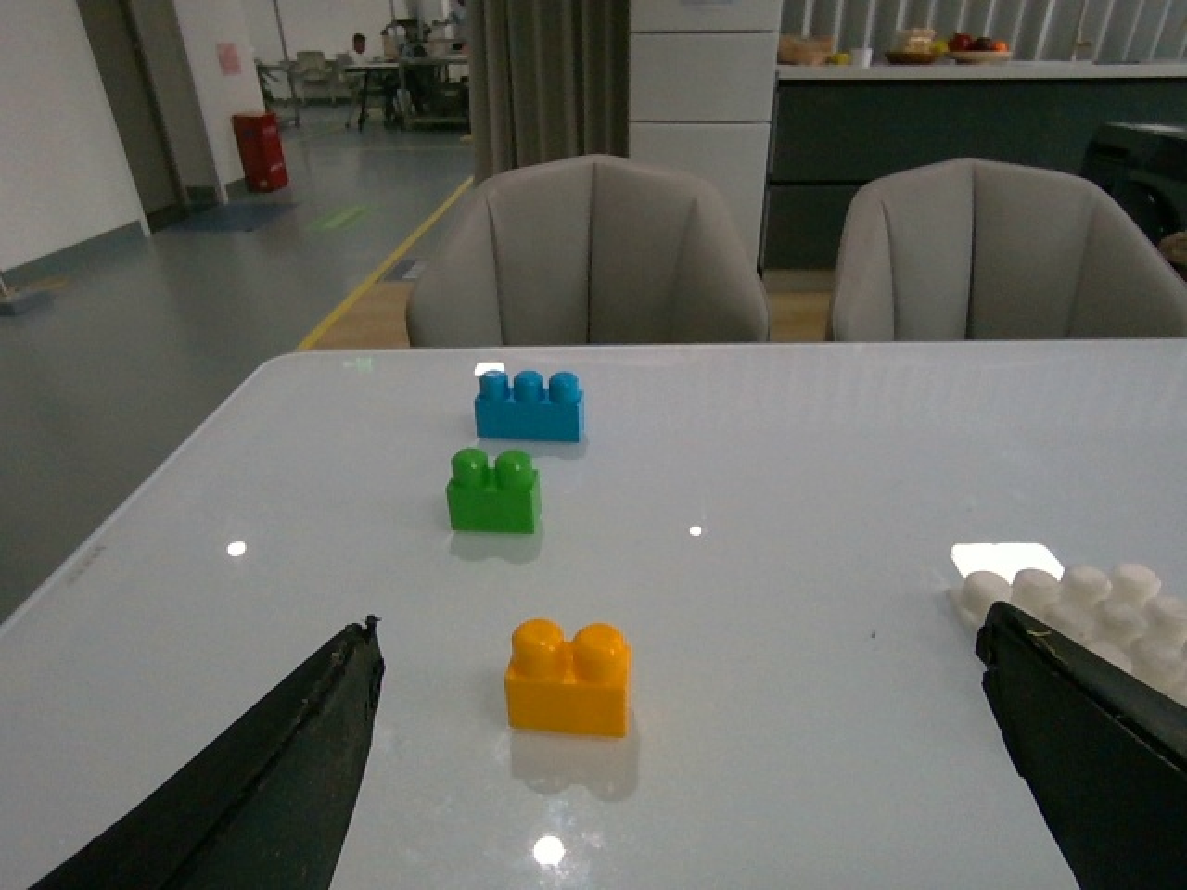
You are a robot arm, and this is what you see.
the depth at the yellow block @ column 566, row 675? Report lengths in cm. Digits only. 38
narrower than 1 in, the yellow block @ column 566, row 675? no
